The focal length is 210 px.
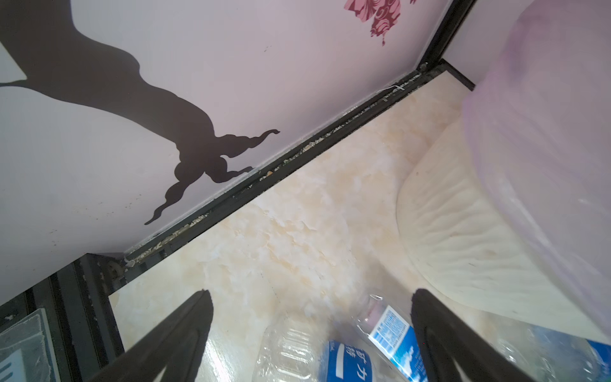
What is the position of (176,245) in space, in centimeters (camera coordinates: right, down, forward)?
(-20.5, 9.3, 32.9)

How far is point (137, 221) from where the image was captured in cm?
32.0

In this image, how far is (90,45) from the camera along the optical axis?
15.7 cm

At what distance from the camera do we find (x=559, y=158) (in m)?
0.100

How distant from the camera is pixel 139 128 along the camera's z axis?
22.3 cm

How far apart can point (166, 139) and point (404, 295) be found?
1.180 feet

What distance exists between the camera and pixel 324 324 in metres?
0.276

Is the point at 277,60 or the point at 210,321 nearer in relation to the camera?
the point at 210,321

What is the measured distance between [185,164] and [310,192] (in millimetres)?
188

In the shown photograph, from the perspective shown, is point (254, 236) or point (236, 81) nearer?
point (236, 81)

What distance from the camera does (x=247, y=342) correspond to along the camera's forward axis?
26.8cm

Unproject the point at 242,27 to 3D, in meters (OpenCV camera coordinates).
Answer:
(-0.066, -0.143, 0.212)

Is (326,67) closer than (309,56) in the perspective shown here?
No

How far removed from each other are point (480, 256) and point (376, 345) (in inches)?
5.39

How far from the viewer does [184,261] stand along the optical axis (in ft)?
0.997

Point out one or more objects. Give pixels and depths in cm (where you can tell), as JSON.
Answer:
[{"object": "pale marbled worktop", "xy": [298, 215], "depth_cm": 33.4}, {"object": "bin", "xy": [469, 238], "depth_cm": 18.5}, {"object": "clear bottle", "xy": [347, 362]}, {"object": "thin pinkish liner", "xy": [545, 132], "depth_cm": 10.5}]

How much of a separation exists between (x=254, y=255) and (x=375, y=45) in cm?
37.7

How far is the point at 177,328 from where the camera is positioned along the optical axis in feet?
0.237
